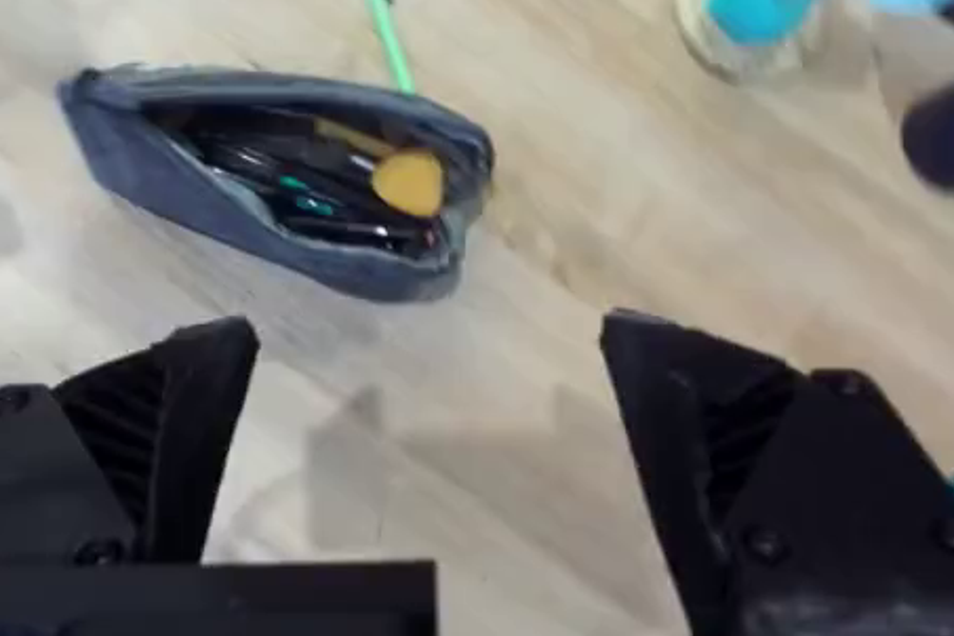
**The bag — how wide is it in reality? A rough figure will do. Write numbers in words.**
four inches

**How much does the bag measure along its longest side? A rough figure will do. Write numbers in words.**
nine inches

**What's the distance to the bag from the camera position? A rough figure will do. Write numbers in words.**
fifteen inches

